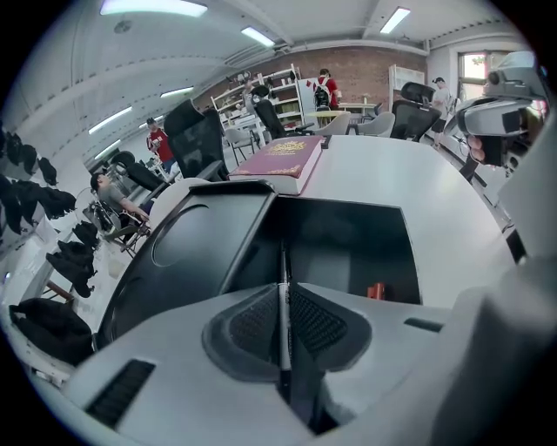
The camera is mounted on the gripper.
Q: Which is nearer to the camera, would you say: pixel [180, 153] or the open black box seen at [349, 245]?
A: the open black box seen at [349, 245]
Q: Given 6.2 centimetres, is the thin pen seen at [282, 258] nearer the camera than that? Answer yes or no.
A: no
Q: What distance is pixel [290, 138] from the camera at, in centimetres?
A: 33.9 centimetres
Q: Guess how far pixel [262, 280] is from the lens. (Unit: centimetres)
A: 12.4 centimetres
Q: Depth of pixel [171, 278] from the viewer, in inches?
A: 3.2 inches
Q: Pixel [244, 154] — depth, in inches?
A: 113.7 inches
